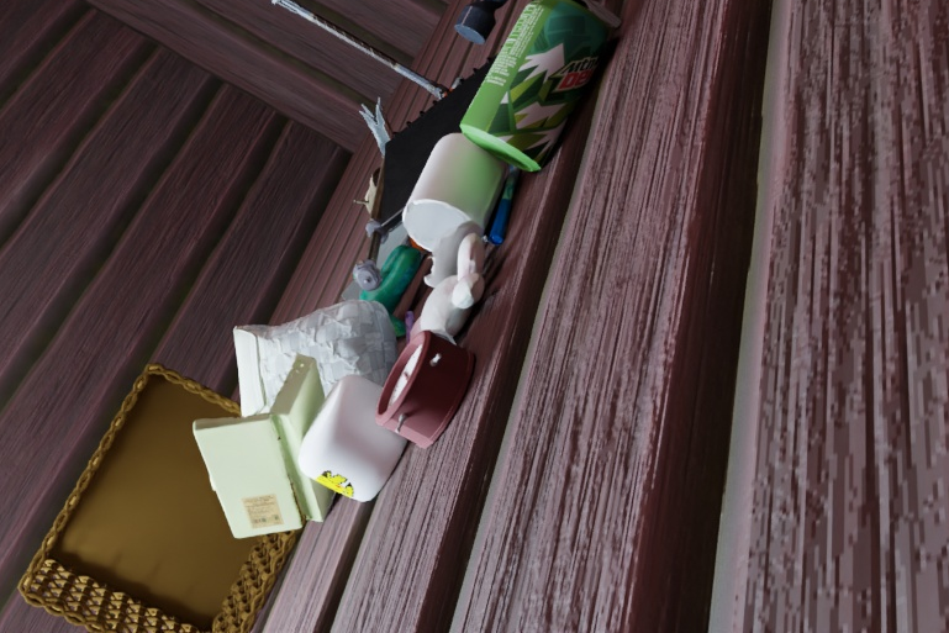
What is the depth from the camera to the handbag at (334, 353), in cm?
113.0
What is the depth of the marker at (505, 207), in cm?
105.7
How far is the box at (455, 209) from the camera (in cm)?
103.7
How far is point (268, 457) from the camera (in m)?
0.996
